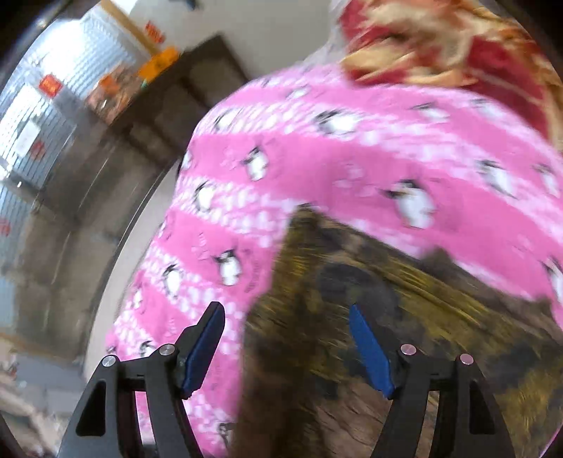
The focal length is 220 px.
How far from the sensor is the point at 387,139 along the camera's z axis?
0.187m

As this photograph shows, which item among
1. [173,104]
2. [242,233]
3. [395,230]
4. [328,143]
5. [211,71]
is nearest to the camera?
[395,230]

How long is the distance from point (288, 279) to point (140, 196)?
217.8 centimetres

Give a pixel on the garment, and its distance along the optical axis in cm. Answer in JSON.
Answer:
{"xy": [387, 317], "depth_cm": 17.2}

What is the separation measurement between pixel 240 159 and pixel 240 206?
0.069 metres

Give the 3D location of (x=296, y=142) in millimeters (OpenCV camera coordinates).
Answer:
(15, -122, 227)

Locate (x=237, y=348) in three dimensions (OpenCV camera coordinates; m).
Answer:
(-0.054, 0.116, 0.234)

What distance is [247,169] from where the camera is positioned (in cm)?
27.4

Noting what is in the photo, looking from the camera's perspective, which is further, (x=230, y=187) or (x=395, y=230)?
(x=230, y=187)

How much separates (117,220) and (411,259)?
92.31 inches

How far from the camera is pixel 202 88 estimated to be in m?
1.509

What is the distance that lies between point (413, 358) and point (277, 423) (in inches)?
7.45

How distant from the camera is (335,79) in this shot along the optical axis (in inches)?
10.85

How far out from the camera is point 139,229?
1.723m

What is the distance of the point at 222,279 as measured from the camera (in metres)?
0.273

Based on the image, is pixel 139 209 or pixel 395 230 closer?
pixel 395 230

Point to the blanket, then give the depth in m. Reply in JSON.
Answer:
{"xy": [316, 158], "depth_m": 0.216}

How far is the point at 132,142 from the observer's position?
1398 mm

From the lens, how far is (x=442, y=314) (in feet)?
0.456
